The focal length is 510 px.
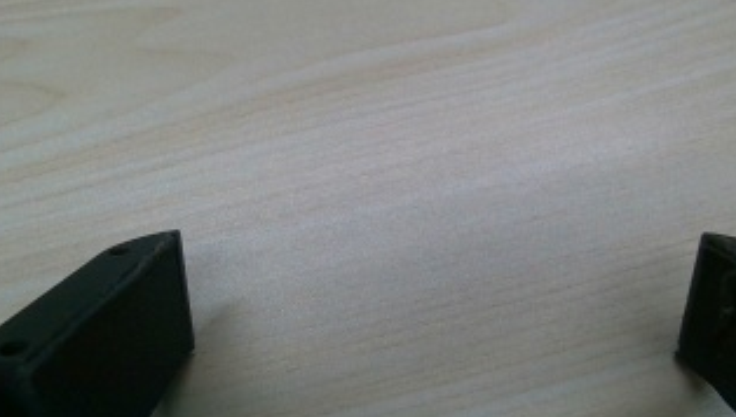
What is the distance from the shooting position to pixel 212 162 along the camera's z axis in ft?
0.401

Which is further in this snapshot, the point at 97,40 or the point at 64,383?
the point at 97,40

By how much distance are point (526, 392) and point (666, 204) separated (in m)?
0.054

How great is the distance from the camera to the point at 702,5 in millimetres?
138

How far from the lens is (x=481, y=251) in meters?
0.109

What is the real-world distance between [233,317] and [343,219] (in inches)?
1.23

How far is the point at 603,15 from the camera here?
138 mm

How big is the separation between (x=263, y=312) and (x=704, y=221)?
98 mm

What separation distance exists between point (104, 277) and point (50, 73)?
9.1cm

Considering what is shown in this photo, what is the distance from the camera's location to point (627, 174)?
11.5cm

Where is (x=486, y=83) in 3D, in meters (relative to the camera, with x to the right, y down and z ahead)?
(0.030, -0.032, 0.129)

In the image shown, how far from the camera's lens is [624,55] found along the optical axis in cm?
13.1

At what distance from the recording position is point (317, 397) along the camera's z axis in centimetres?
9.8

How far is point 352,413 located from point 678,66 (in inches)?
4.61

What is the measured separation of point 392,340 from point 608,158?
6.6 centimetres

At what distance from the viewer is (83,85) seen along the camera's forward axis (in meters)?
0.135

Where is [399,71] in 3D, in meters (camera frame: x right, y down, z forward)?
(0.008, -0.035, 0.132)

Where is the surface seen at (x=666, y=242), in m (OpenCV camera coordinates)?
(0.065, 0.007, 0.108)

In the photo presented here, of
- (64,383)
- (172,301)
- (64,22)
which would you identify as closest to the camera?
(64,383)

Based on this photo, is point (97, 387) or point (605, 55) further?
point (605, 55)

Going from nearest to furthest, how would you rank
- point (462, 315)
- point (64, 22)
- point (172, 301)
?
1. point (172, 301)
2. point (462, 315)
3. point (64, 22)

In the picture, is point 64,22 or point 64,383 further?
point 64,22

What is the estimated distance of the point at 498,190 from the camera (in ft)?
0.377
